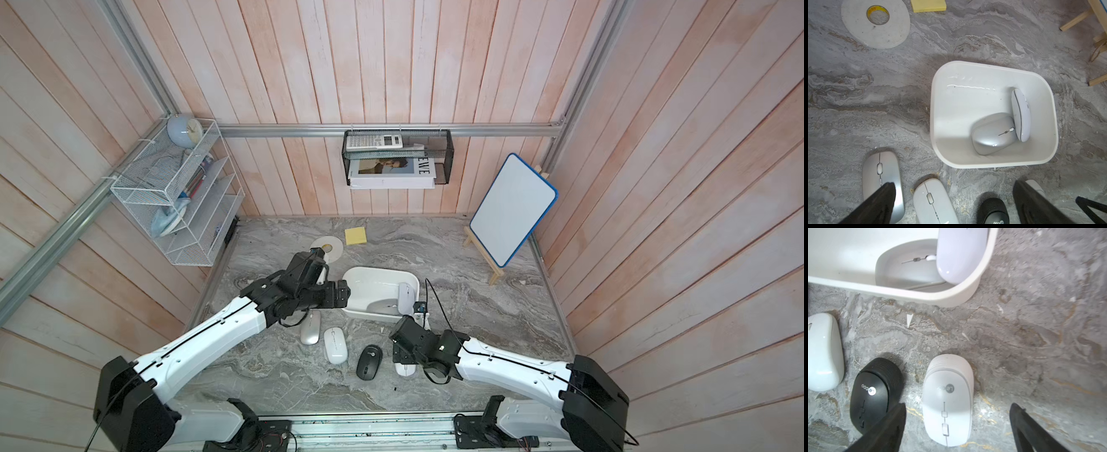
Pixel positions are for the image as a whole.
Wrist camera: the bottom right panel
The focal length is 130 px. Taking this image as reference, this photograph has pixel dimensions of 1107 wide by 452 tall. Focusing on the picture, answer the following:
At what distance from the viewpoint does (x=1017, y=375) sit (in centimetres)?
15.4

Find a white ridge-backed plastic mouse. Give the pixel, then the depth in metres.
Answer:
[948, 383], 0.136 metres

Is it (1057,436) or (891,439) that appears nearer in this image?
(891,439)

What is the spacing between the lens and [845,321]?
20.0 cm

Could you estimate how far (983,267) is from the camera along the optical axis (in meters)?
0.10

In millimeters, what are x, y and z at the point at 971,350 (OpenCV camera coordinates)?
(19, 12, 164)

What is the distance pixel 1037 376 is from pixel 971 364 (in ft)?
0.26

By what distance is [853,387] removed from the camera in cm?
16.1

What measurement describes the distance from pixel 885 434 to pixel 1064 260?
0.766 ft

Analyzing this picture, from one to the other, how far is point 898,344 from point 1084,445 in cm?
25.0

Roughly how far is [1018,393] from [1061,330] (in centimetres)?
8.8

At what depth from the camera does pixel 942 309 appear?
0.570 feet

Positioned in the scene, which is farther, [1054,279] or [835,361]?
[835,361]

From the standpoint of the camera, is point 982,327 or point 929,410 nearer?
point 929,410

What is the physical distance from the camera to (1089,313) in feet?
0.47

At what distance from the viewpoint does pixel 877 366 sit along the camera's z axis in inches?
6.26

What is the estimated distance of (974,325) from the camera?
165 millimetres

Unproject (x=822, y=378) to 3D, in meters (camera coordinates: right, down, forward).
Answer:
(-0.184, 0.050, 0.172)
